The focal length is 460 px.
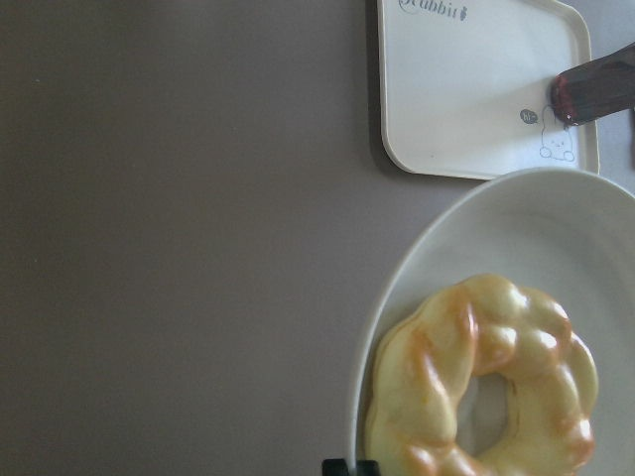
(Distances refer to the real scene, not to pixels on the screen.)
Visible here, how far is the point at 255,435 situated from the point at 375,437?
195mm

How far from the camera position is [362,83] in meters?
0.403

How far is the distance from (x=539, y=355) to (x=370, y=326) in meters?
0.067

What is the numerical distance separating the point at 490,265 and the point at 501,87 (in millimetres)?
344

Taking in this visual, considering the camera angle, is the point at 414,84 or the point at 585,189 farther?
the point at 414,84

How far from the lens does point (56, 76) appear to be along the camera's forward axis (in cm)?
29.2

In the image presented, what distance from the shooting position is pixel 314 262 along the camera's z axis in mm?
366

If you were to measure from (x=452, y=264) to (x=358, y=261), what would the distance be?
0.184m

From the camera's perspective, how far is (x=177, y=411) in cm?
30.8

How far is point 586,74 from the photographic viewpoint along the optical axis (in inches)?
19.18

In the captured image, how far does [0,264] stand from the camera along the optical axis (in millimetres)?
270

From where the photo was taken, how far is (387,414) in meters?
0.162

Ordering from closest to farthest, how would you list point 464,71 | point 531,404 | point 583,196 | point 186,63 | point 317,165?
point 531,404
point 583,196
point 186,63
point 317,165
point 464,71

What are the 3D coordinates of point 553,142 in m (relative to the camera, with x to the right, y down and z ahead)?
(0.263, -0.110, 0.516)

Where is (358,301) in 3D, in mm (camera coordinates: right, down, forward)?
(34, 51, 382)

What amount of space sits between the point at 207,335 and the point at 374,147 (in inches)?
8.30

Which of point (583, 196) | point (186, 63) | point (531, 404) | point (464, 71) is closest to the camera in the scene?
point (531, 404)

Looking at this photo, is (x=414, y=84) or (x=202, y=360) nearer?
(x=202, y=360)

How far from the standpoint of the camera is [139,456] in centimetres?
29.5

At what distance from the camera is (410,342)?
167 mm

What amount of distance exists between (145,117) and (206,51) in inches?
2.78

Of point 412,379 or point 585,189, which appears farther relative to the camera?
point 585,189

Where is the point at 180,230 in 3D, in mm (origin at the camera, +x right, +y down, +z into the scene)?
(-95, -7, 320)
